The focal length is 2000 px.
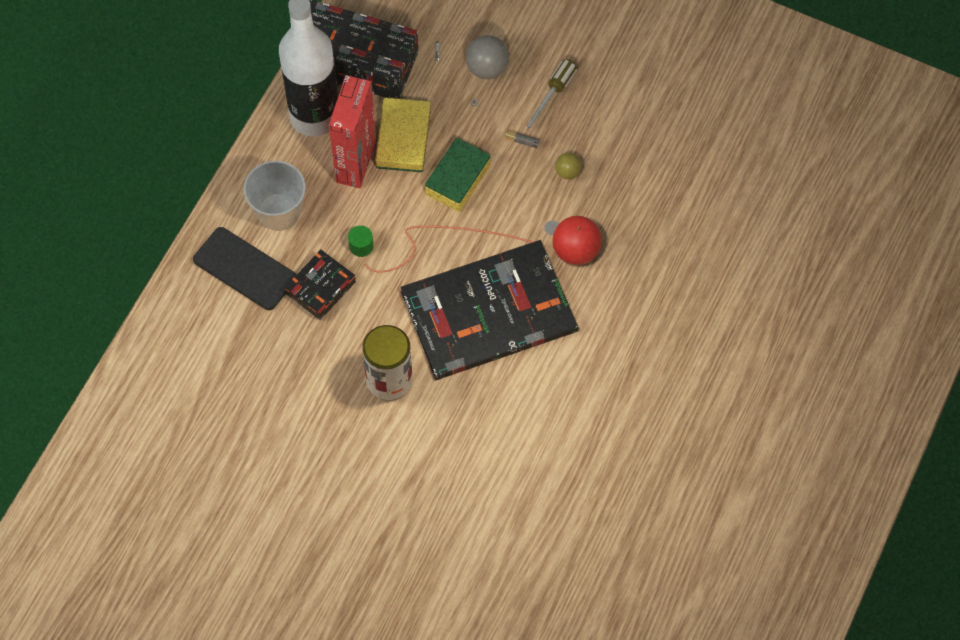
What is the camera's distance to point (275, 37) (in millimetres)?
3845

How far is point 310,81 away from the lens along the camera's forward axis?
2854mm

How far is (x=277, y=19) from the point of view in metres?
3.862

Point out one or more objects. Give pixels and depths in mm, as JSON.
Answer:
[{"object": "phone", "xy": [244, 268], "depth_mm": 2900}, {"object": "box", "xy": [353, 131], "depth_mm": 2806}]

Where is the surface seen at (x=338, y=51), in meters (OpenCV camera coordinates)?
(-0.211, -0.401, 2.984)

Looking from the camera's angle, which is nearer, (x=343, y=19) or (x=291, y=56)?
(x=291, y=56)

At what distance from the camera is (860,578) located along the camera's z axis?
107.29 inches

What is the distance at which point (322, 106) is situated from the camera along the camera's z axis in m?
2.927

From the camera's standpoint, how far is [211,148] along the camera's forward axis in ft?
12.290

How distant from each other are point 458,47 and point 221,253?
1.623ft

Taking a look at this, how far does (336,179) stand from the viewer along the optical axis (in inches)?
116.38

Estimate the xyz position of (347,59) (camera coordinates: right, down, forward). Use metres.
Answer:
(-0.197, -0.388, 2.978)

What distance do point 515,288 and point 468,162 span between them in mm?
209

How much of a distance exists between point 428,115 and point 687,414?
598mm

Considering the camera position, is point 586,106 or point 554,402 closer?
point 554,402

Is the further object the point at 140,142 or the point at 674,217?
the point at 140,142

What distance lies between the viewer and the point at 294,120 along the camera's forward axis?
9.769 ft

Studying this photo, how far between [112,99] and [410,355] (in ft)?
4.233
